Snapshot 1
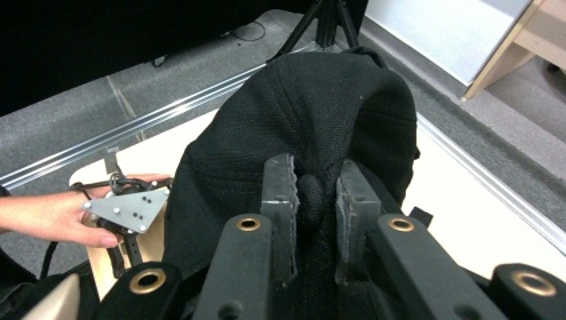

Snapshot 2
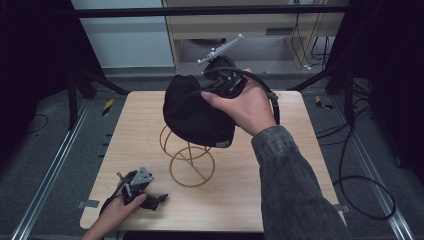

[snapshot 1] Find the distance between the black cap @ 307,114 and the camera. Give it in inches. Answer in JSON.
{"value_in": 4.5}
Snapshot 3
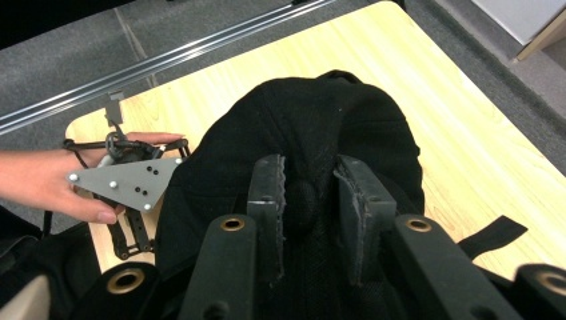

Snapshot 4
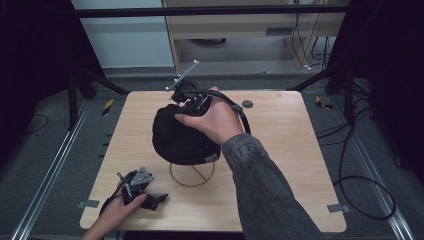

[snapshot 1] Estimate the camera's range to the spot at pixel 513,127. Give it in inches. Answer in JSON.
{"value_in": 52.9}
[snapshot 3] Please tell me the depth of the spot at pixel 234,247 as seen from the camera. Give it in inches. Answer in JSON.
{"value_in": 2.5}
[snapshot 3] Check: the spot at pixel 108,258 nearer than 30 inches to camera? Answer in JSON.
{"value": true}
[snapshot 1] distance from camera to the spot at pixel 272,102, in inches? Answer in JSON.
{"value_in": 5.1}
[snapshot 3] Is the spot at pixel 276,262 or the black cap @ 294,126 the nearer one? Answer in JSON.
{"value": "spot at pixel 276,262"}
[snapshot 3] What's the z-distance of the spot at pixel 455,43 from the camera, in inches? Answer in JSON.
{"value_in": 51.4}
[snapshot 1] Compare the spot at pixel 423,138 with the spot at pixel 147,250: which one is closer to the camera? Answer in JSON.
{"value": "spot at pixel 147,250"}
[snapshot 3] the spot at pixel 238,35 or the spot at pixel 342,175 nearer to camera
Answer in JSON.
{"value": "spot at pixel 342,175"}
